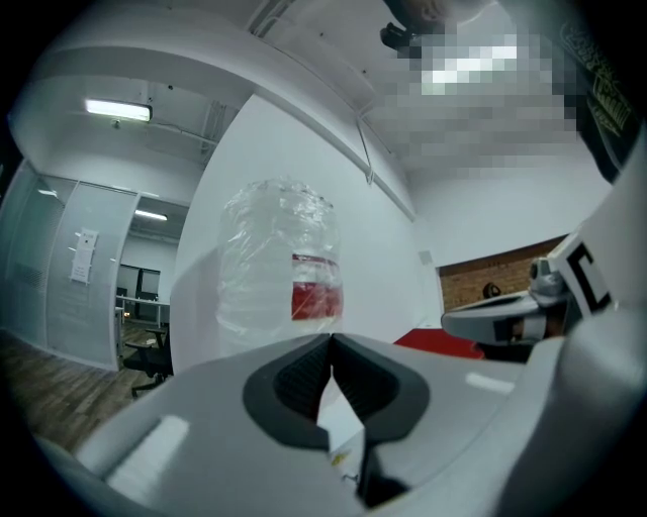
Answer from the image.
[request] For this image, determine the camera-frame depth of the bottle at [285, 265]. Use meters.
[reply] Roughly 0.22 m.
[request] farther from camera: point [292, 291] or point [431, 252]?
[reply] Point [431, 252].
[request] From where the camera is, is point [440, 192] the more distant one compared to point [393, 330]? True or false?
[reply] True.
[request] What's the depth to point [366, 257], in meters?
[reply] Roughly 0.87 m.
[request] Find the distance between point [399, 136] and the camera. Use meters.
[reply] Roughly 1.58 m.
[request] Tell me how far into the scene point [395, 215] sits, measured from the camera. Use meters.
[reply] Roughly 1.44 m.
